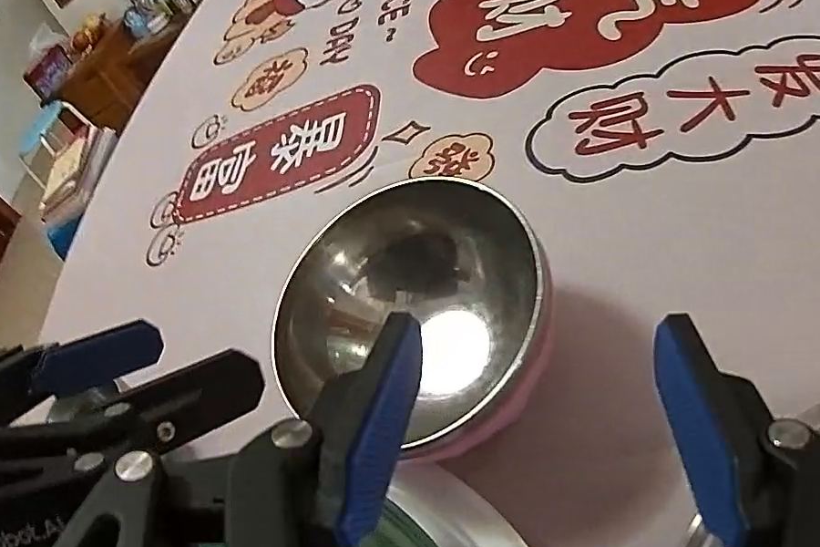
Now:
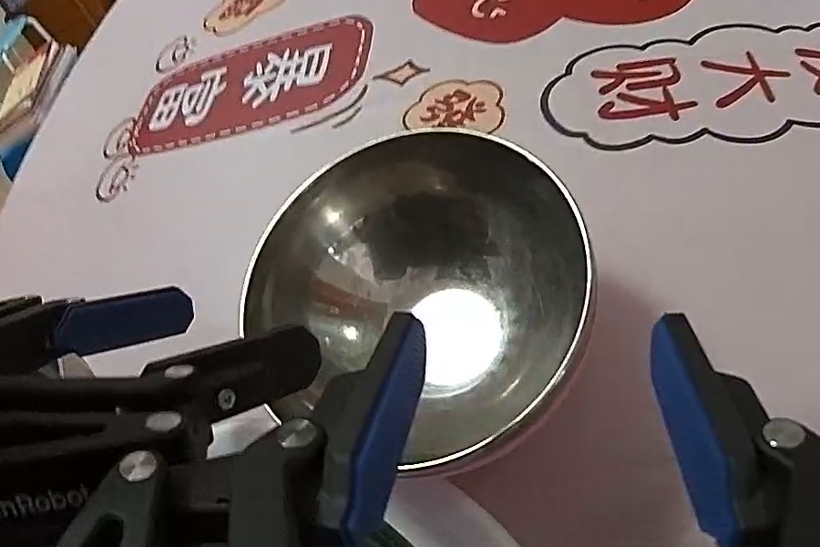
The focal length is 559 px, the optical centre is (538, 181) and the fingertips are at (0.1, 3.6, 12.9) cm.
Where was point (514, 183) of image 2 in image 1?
[488, 218]
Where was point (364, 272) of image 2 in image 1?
[371, 302]
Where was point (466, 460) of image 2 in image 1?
[449, 441]
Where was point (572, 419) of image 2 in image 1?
[556, 415]
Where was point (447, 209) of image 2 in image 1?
[435, 244]
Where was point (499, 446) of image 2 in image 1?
[469, 427]
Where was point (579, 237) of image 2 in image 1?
[533, 257]
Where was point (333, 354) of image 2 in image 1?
[338, 367]
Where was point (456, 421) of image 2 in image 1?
[445, 416]
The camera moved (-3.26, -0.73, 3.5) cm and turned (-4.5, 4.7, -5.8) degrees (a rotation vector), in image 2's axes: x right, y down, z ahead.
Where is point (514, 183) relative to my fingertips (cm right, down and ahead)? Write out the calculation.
Same point in image 1: (488, 218)
Lens distortion: small
Without the rotation = (488, 218) rotated by (4.5, -4.7, 5.8) degrees = (440, 167)
Disparity in x = 440 - 514 = -74 px
Pixels from centre = 440 - 538 = -98 px
Depth = (focal length · move right - pixels from centre · move ahead) / disparity = (559 · (-3.26) - (-98) · 3.5) / (-74) = (-1822.34 - (-343)) / (-74) = -1479.34 / (-74) = 20.0 cm
Right of the camera = (x - centre x) · depth / focal length = (514 - 538) · 20.0 / 559 = -0.9 cm
Down from the camera = (y - centre y) · depth / focal length = (183 - 181) · 20.0 / 559 = 0.1 cm
Offset = (right, down, depth) - fingertips = (-0.9, 0.1, 20.0) - (0.1, 3.6, 12.9) = (-1.0, -3.5, 7.1) cm
Between the fingers? no
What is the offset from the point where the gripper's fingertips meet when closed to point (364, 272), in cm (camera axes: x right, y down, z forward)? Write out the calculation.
Same point in image 1: (371, 302)
Lens distortion: small
Without the rotation = (371, 302) rotated by (4.5, -4.7, 5.8) degrees = (313, 240)
Disparity in x = 313 - 364 = -51 px
Pixels from centre = 313 - 538 = -225 px
Depth = (focal length · move right - pixels from centre · move ahead) / disparity = (559 · (-3.26) - (-225) · 3.5) / (-51) = (-1822.34 - (-787.5)) / (-51) = -1034.84 / (-51) = 20.3 cm
Right of the camera ≈ -6.6 cm
Down from the camera ≈ 3.4 cm
Offset = (right, down, depth) - fingertips = (-6.6, 3.4, 20.3) - (0.1, 3.6, 12.9) = (-6.7, -0.2, 7.4) cm
Between the fingers? no
